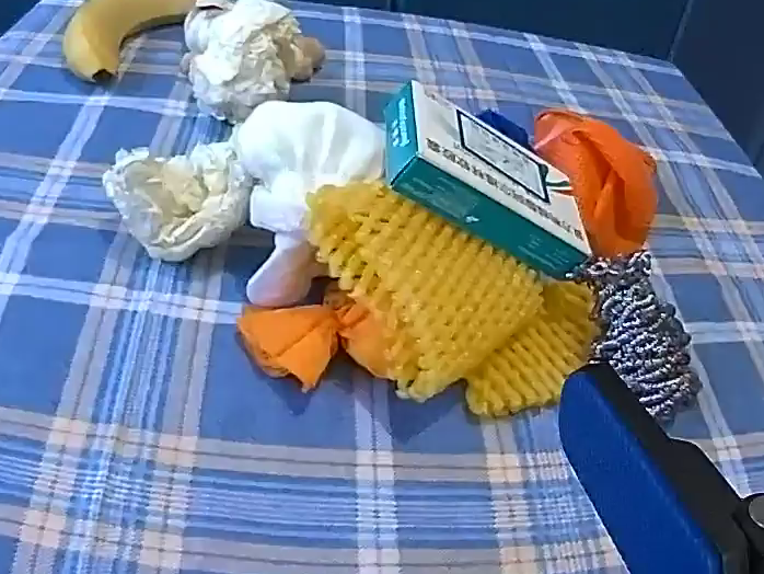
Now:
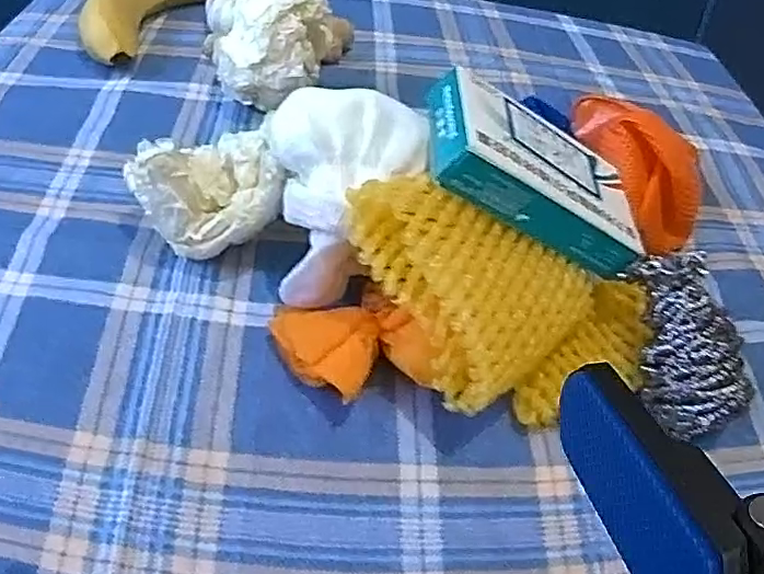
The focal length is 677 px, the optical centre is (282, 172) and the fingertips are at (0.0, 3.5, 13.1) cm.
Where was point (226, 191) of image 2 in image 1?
[197, 197]
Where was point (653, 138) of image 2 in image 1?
[606, 148]
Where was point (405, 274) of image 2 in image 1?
[360, 271]
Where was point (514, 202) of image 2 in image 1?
[464, 205]
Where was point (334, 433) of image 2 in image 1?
[295, 420]
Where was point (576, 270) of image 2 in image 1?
[525, 270]
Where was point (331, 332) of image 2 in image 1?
[293, 327]
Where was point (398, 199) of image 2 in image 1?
[353, 202]
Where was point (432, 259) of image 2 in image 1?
[384, 255]
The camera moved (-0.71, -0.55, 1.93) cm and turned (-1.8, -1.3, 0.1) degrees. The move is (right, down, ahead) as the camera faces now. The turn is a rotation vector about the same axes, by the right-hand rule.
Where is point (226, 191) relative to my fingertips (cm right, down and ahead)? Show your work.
In image 1: (197, 197)
Lens distortion: small
With the camera's turn undone = (197, 197) rotated by (1.8, 1.3, -0.1) degrees = (213, 176)
Parallax in y = 176 - 191 = -15 px
Pixels from centre = 176 - 172 = 4 px
Depth = (focal length * move down - pixels from centre * move ahead) / parallax = (677 * (-0.55) - 4 * 1.93) / (-15) = (-372.35 - 7.72) / (-15) = -380.07 / (-15) = 25.3 cm
Right of the camera = (x - centre x) * depth / focal length = (226 - 282) * 25.3 / 677 = -2.1 cm
Down from the camera = (y - centre y) * depth / focal length = (191 - 172) * 25.3 / 677 = 0.7 cm
Offset = (right, down, depth) - fingertips = (-2.1, 0.7, 25.3) - (0.0, 3.5, 13.1) = (-2.1, -2.8, 12.2) cm
Between the fingers? no
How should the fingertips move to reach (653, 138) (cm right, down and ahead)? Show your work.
In image 1: (606, 148)
Lens distortion: too large to triangulate
Depth by eye ~ 27.5 cm
Right of the camera ~ 16.9 cm
Down from the camera ~ -1.5 cm
Offset = (right, down, depth) - fingertips = (16.9, -1.5, 27.5) - (0.0, 3.5, 13.1) = (16.9, -5.0, 14.4) cm
Between the fingers? no
